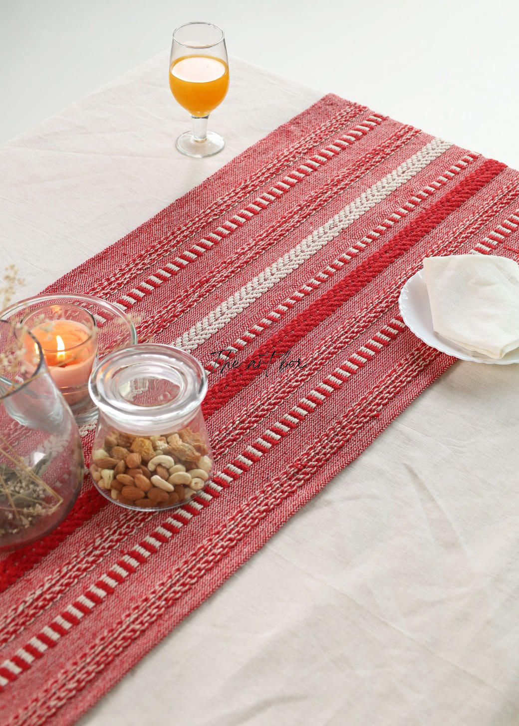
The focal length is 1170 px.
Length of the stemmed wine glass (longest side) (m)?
0.14m
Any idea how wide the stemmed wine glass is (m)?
0.06m
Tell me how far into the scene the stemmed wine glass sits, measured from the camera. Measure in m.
1.21m
